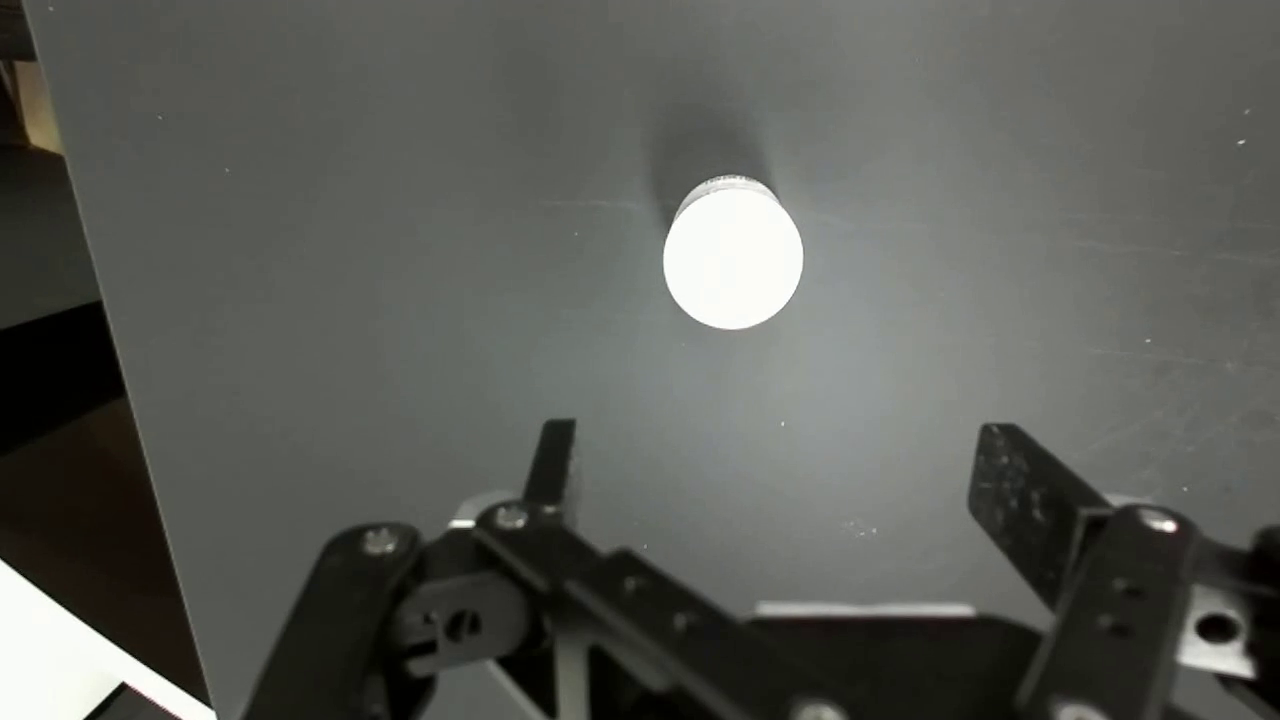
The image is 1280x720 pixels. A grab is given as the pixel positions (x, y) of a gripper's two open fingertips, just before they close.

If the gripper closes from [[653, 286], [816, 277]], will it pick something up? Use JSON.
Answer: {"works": true}

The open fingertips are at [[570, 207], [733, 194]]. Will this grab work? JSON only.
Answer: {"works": false, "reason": "finger_hits_object"}

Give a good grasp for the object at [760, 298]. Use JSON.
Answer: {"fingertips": [[642, 260], [826, 241]]}

